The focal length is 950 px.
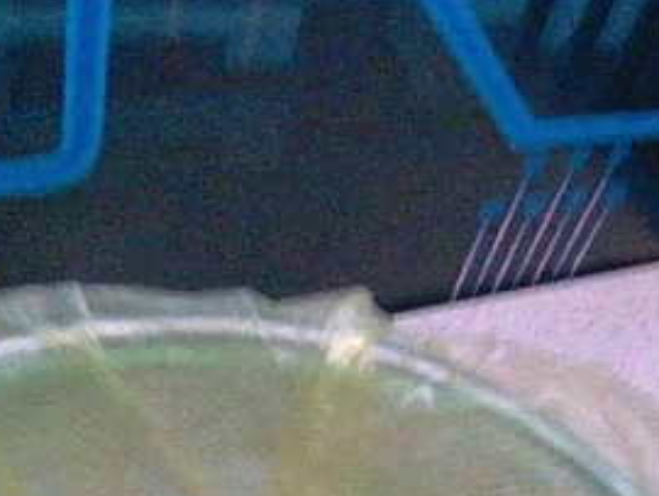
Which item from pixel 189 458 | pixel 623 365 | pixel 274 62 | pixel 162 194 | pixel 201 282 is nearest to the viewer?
pixel 189 458

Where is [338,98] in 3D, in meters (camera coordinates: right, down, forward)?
(0.006, -0.076, 0.500)

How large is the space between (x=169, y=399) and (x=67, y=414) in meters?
0.03

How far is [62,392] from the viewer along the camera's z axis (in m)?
0.23

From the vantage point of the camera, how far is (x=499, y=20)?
505mm

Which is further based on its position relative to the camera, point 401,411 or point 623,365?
point 623,365

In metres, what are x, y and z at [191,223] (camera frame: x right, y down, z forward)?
(-0.072, -0.012, 0.520)

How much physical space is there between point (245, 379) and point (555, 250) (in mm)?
482

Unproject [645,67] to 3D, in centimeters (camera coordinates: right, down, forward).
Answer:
(19.6, -11.2, 58.2)

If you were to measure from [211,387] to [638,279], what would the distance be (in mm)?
570

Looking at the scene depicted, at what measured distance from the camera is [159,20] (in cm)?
42.6

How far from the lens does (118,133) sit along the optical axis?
0.46 meters

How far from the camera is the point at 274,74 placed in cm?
47.3

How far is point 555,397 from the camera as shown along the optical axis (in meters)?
0.24

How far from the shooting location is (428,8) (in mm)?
481

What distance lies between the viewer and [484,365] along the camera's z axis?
24.5cm

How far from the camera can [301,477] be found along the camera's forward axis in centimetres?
27.0

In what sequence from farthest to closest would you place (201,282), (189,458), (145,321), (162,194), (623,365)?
(623,365), (201,282), (162,194), (189,458), (145,321)

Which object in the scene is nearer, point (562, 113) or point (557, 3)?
point (557, 3)

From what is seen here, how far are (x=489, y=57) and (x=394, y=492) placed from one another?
1.034ft

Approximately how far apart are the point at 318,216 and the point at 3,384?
1.136 ft

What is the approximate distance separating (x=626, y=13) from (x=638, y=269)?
10.73 inches

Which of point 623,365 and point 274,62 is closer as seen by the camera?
point 274,62
